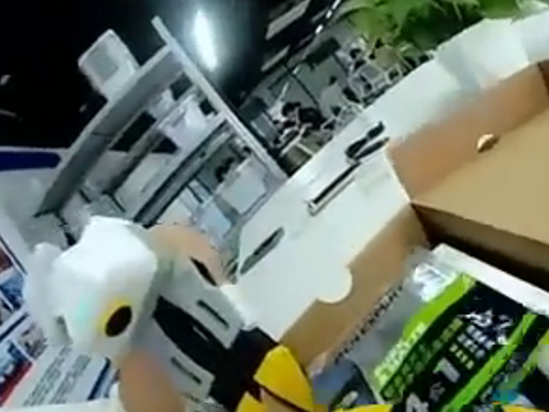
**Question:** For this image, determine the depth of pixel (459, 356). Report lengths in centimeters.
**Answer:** Close to 13.1 cm.

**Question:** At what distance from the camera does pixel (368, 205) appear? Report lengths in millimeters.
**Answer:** That's 632 mm.

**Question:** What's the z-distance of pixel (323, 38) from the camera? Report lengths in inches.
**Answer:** 205.5 in.

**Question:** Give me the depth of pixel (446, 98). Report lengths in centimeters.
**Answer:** Estimated at 80.3 cm.

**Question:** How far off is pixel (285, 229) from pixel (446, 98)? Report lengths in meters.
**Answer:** roughly 0.499 m

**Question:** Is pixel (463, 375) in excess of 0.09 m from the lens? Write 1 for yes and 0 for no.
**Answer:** 1

